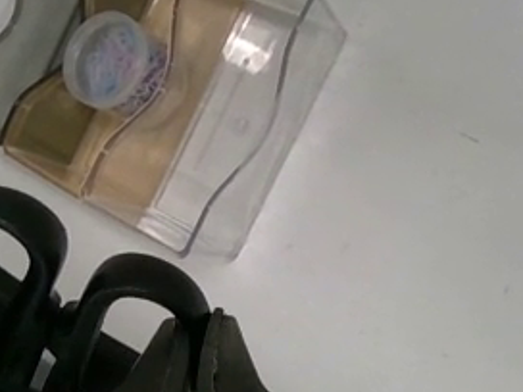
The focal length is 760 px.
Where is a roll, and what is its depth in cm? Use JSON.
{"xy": [108, 62], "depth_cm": 46.3}
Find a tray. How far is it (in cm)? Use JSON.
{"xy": [258, 125], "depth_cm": 46.2}
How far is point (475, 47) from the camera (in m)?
0.403
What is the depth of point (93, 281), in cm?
14.5
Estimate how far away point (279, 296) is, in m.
0.434
